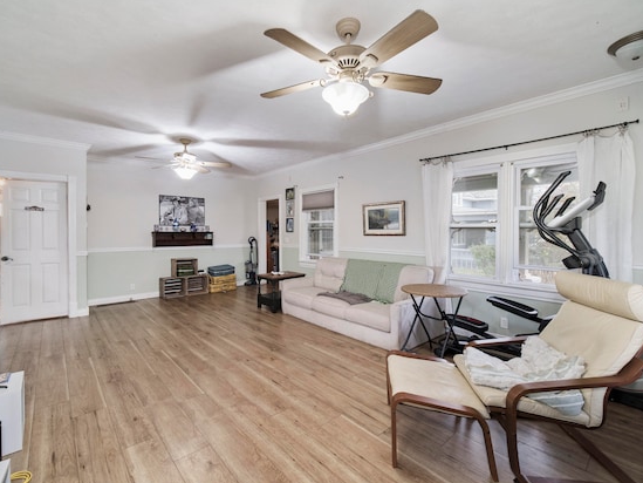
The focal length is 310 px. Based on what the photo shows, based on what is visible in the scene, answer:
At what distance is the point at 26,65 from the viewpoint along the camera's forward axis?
2.36 metres

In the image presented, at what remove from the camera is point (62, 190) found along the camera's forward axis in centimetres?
447

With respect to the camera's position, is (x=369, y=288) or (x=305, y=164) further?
(x=305, y=164)

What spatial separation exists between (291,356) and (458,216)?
8.67 ft

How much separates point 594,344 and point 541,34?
6.70 ft

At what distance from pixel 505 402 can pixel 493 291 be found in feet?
6.98

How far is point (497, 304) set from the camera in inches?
124

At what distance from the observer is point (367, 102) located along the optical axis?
3.22m

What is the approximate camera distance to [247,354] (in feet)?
10.6

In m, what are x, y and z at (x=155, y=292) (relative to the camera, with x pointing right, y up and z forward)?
(-3.33, -1.02, 6.01)

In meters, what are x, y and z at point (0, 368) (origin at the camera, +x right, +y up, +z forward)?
(-3.02, -1.20, 2.78)

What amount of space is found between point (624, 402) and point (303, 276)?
3.99 m

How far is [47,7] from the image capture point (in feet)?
5.82

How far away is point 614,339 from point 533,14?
1985 mm

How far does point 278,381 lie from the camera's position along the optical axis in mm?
2670

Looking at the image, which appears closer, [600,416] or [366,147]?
[600,416]

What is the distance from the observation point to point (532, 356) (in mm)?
2126

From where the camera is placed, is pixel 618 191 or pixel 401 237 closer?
pixel 618 191

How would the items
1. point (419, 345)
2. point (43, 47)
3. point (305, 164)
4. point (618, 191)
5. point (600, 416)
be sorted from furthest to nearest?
point (305, 164), point (419, 345), point (618, 191), point (43, 47), point (600, 416)

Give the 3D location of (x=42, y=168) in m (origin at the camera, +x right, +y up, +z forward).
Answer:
(-3.96, 1.04, 4.23)

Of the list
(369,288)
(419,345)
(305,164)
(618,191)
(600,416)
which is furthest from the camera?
(305,164)

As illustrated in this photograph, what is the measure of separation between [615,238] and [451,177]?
63.7 inches

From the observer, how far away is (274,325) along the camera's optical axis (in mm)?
4237
